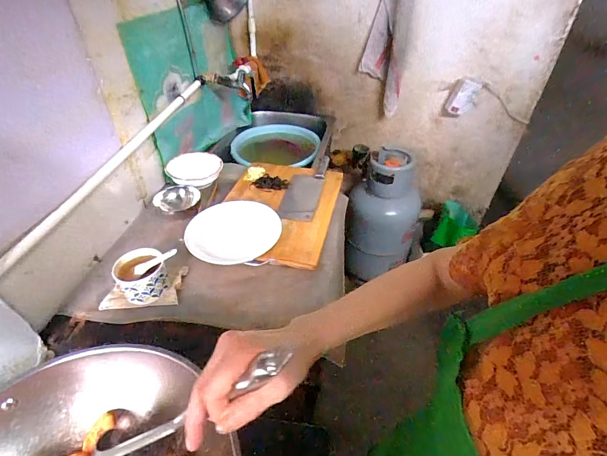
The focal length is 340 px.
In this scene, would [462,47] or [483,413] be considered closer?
[483,413]

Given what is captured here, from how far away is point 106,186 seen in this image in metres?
0.774

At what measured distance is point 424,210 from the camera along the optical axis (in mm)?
1640

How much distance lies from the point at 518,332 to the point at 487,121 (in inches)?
56.87

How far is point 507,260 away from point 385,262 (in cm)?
135.6

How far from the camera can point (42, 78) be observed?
1.898 feet

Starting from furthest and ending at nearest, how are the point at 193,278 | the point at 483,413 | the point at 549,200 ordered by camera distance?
the point at 193,278 → the point at 549,200 → the point at 483,413

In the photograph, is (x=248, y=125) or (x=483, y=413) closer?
(x=483, y=413)

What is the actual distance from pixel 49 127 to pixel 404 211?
124.2 centimetres

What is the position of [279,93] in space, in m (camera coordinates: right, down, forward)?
(-0.100, -0.547, 1.364)

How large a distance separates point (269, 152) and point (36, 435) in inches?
46.45

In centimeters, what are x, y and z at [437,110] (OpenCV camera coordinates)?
(55.3, -48.2, 138.7)

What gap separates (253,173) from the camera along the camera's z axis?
37.61 inches

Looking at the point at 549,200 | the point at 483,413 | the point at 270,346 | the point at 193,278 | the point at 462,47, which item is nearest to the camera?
the point at 483,413

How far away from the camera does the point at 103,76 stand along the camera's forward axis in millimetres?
676

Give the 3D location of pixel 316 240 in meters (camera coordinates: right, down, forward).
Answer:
(0.029, 0.028, 0.755)

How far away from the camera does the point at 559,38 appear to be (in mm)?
1210

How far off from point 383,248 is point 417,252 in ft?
0.588

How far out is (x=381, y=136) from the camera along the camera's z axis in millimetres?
1436

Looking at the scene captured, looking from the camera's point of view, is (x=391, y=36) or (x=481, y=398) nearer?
(x=481, y=398)

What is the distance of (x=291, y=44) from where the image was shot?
1.193 meters

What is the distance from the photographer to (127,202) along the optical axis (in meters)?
0.830

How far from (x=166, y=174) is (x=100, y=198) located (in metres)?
0.199
